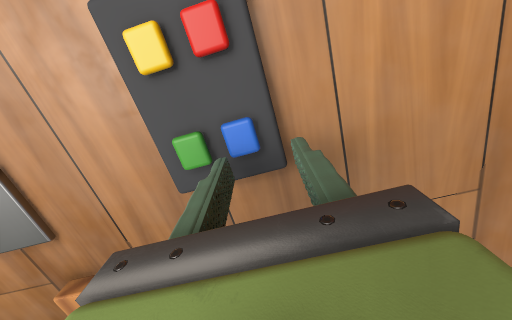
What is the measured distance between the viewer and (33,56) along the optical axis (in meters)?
0.191

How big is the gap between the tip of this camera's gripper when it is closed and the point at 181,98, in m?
0.089

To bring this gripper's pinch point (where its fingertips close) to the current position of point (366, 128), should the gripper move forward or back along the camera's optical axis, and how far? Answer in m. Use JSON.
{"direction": "forward", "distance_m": 0.028}

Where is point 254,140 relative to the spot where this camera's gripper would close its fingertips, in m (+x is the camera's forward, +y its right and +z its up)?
(0.009, -0.006, 0.018)

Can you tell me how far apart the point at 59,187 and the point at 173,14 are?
0.746ft

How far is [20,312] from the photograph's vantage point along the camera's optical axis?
32.9cm

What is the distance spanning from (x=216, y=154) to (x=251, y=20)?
0.120 meters

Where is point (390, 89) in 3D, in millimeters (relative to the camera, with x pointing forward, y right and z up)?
(200, 125, 66)

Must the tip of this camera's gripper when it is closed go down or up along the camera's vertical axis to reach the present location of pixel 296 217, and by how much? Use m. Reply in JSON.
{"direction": "down", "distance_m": 0.019}

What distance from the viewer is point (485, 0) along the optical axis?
0.173 meters

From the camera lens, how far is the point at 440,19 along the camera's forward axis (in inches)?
7.01

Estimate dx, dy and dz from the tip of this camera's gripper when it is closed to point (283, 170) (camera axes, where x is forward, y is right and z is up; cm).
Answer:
(4.7, 2.5, -1.1)

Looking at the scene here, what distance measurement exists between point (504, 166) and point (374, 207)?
0.282 meters

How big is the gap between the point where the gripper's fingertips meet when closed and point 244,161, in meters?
0.031

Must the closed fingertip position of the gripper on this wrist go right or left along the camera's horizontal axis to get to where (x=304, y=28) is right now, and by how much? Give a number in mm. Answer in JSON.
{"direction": "right", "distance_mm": 36}

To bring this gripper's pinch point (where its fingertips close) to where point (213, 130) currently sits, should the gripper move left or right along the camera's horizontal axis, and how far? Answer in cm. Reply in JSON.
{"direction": "left", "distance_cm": 4.5}

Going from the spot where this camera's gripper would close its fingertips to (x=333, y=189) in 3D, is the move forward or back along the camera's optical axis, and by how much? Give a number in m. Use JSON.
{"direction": "back", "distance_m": 0.089}

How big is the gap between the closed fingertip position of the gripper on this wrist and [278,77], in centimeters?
7.8

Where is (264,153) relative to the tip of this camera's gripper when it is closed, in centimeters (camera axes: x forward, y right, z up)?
(2.3, 0.3, 0.7)

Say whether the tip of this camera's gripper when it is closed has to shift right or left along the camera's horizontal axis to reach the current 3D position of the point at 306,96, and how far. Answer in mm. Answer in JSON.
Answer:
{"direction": "right", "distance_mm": 43}
